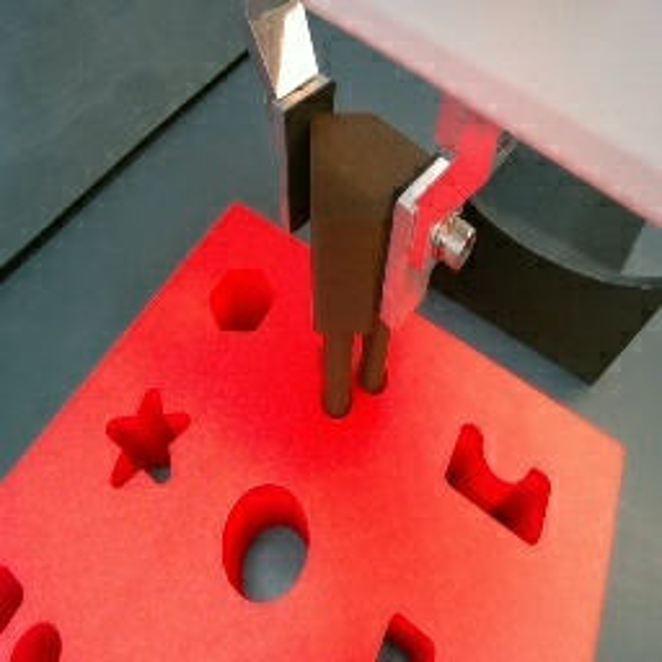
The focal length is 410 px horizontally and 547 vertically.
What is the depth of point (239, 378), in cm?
19.5
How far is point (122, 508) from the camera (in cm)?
16.8
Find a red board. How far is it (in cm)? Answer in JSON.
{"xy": [417, 536], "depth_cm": 16.4}
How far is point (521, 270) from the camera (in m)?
0.235
